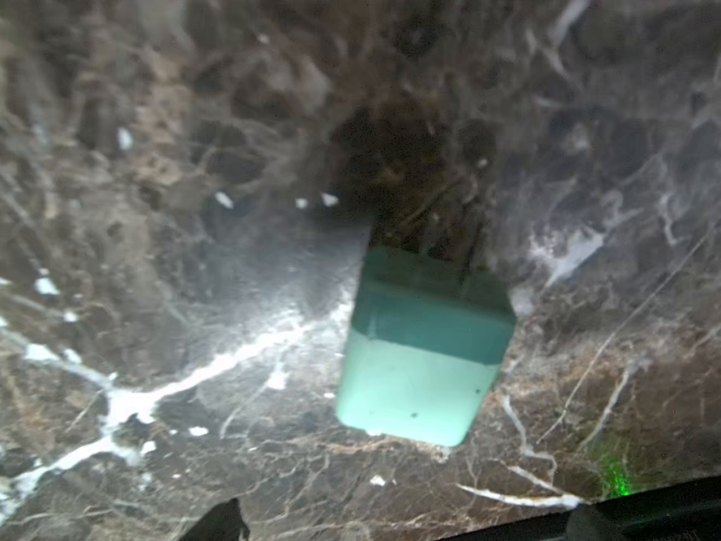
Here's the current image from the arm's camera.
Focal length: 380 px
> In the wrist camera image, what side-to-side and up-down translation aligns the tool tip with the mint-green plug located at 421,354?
Just 0.5 centimetres right and 3.2 centimetres up.
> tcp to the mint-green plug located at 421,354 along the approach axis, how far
Close to 1.9 centimetres.
